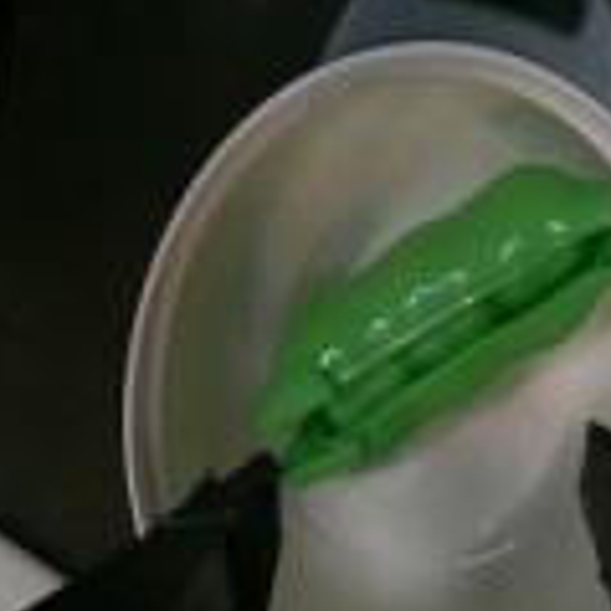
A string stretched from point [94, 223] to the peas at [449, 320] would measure 94 mm.
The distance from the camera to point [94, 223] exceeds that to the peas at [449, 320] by 48 mm.
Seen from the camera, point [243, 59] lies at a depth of 191 mm.
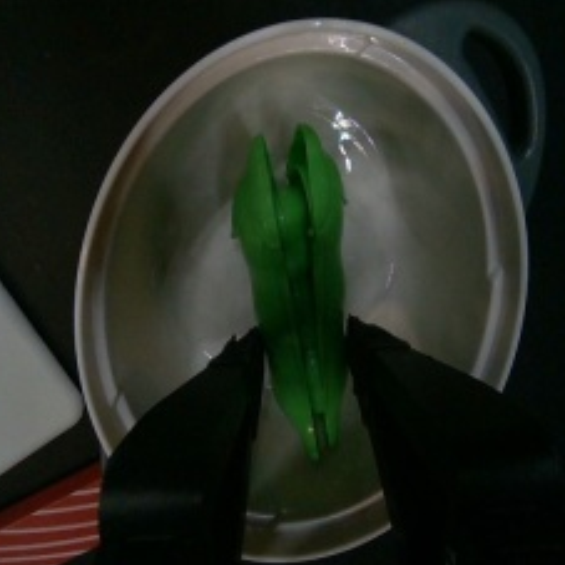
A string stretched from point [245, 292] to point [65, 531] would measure 111 mm.
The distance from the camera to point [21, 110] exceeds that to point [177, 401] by 30 mm.
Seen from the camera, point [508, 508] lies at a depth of 69 mm.
